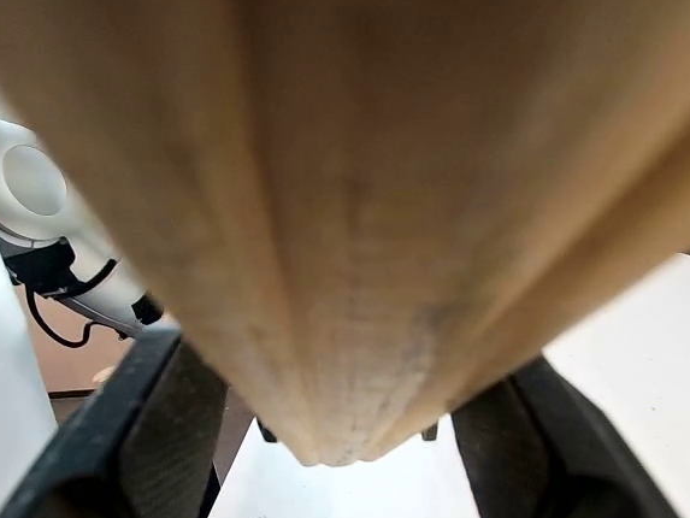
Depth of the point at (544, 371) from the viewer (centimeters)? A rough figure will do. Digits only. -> 6
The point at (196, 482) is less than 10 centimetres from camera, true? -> yes
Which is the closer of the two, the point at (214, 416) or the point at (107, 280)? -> point at (214, 416)
